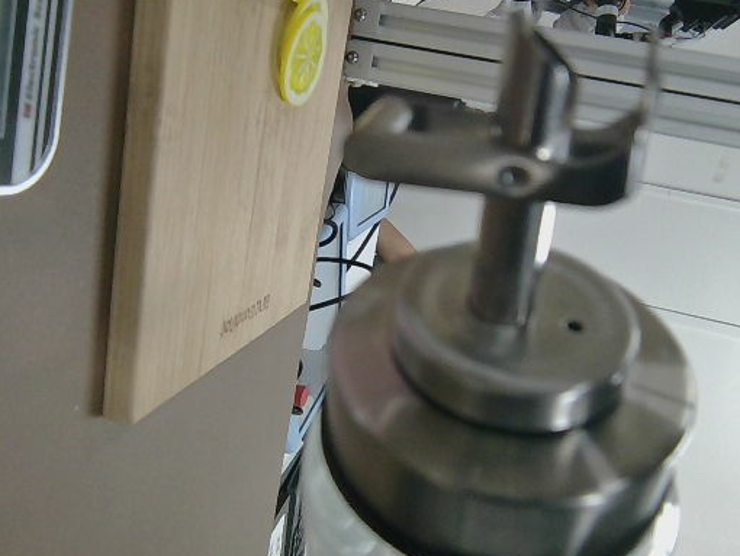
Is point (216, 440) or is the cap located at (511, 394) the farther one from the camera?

Point (216, 440)

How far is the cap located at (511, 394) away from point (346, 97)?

44.8 cm

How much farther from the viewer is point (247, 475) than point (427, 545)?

40.4 cm

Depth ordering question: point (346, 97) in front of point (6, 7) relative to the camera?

No

